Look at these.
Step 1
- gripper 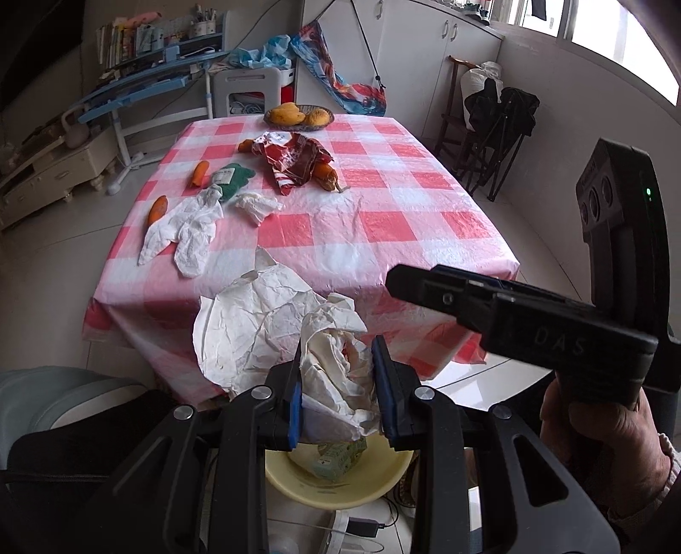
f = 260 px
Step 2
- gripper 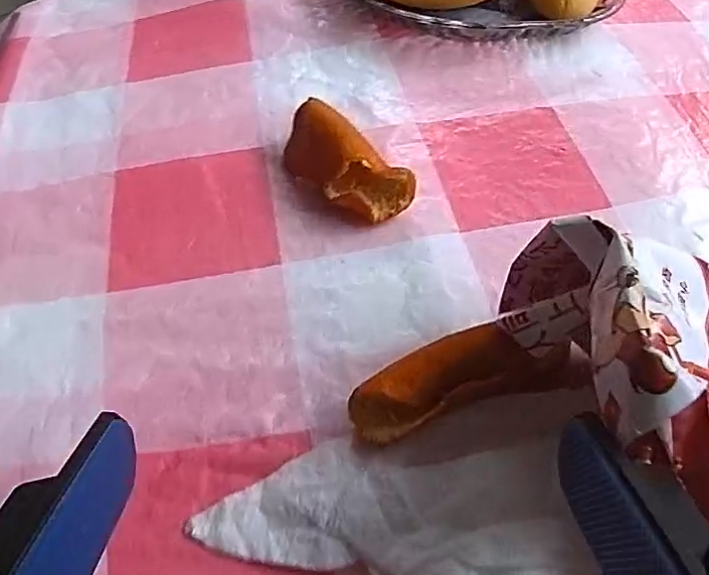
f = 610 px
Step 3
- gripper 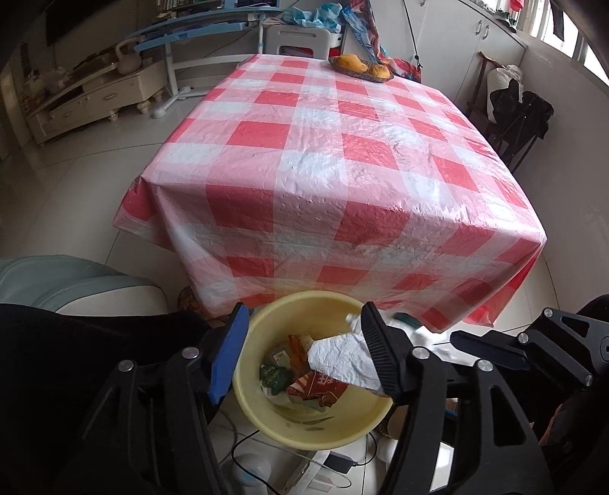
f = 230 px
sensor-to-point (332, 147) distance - 212 millimeters
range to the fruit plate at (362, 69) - 370 millimeters
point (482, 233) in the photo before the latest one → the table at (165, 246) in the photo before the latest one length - 100 millimeters
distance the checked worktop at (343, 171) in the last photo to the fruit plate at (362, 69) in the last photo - 364 millimeters
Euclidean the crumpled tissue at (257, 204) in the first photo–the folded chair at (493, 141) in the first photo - 1263 millimeters
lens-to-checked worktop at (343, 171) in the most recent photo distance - 191 millimeters
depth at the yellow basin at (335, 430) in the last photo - 251 millimeters
